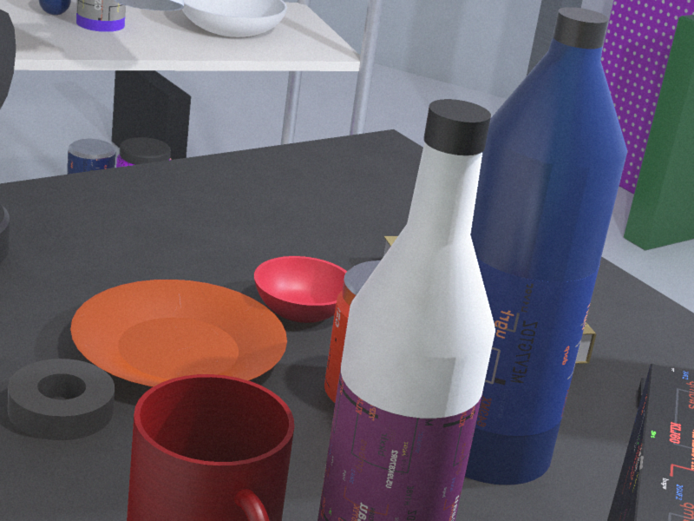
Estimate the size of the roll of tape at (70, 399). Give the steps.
Physical size ~ 6.8 cm
Opposite edges: (8, 399), (114, 399)
Size in pixels = 114 - 8 = 106 px
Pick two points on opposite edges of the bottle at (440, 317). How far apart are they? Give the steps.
Physical size ~ 7.3 cm
Opposite edges: (352, 304), (494, 326)
Size in pixels = sqrt((494 - 352)**2 + (326 - 304)**2) = 144 px
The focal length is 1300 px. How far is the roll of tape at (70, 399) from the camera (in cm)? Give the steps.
Distance from the camera = focal length * physical size / size in pixels = 1300 * 6.8 / 106 = 83.4 cm
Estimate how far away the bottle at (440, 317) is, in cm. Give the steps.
Distance from the camera = focal length * physical size / size in pixels = 1300 * 7.3 / 144 = 65.9 cm
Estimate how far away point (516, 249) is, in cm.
79.6
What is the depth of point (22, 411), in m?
0.847
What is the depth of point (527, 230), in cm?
78.8
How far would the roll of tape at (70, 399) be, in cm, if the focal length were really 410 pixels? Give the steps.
Distance from the camera = focal length * physical size / size in pixels = 410 * 6.8 / 106 = 26.3 cm
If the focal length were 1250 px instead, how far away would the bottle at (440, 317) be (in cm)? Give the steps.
Distance from the camera = focal length * physical size / size in pixels = 1250 * 7.3 / 144 = 63.4 cm
